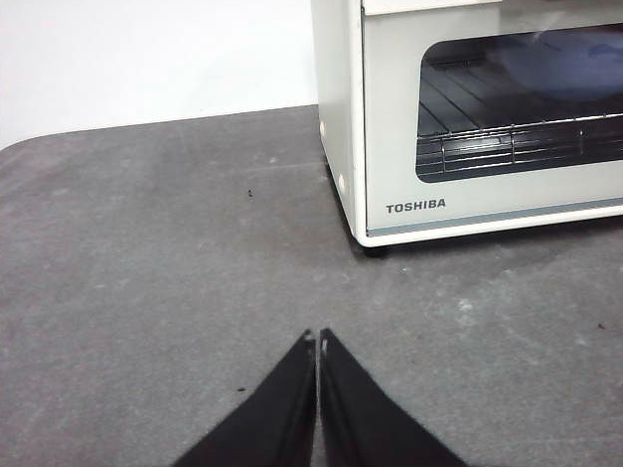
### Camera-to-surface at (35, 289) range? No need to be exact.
35 cm, roughly.

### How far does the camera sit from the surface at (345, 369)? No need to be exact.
I'd say 9 cm.

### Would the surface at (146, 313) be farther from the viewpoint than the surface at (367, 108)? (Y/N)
Y

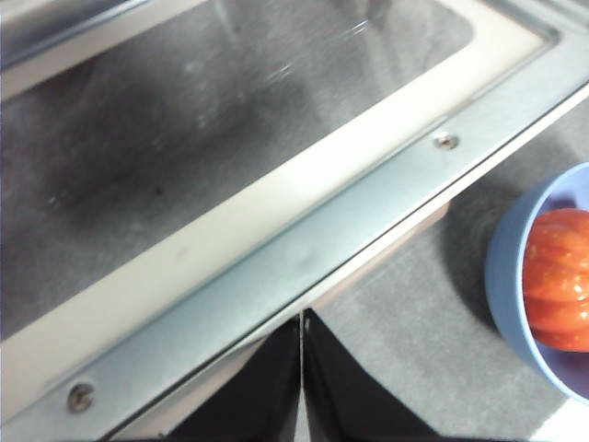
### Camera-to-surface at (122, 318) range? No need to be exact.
13 cm, roughly.

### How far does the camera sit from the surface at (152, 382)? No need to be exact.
I'd say 11 cm.

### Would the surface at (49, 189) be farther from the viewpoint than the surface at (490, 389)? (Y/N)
N

